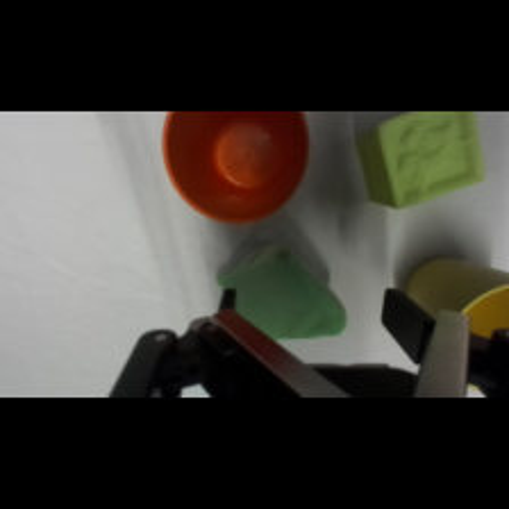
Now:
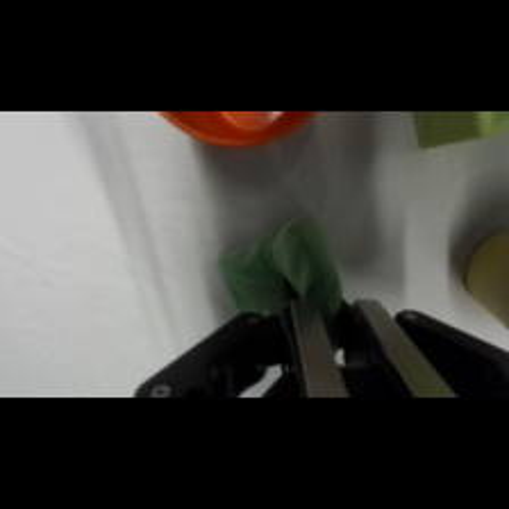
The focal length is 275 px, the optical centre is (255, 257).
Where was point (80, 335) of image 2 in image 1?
[112, 335]
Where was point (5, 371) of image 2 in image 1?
[51, 363]
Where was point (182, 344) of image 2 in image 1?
hidden
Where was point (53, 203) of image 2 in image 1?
[95, 235]
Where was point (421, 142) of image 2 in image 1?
[370, 196]
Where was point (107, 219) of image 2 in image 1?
[136, 247]
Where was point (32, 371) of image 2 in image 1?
[73, 363]
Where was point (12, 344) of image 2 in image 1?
[57, 341]
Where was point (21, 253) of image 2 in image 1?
[68, 272]
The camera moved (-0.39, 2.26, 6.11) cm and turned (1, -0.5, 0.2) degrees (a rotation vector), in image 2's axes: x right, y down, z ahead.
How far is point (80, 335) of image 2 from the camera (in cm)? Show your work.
Match in image 1: (112, 335)
Lens distortion: small
With the camera's turn undone = (112, 335) rotated by (-1, 0.5, -0.2) degrees = (115, 340)
Shift in x = 115 - 80 = 35 px
Pixels from centre = 115 - 255 = -140 px
Depth = (focal length × move right - pixels from centre × move ahead) / shift = (275 × (-0.39) - (-140) × 6.11) / 35 = (-107.25 - (-855.4)) / 35 = 748.15 / 35 = 21.4 cm
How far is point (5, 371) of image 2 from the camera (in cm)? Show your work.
Match in image 1: (51, 363)
Lens distortion: small
With the camera's turn undone = (51, 363) rotated by (-1, 0.5, -0.2) degrees = (54, 369)
Shift in x = 54 - 5 = 49 px
Pixels from centre = 54 - 255 = -201 px
Depth = (focal length × move right - pixels from centre × move ahead) / shift = (275 × (-0.39) - (-201) × 6.11) / 49 = (-107.25 - (-1228.11)) / 49 = 1120.86 / 49 = 22.9 cm
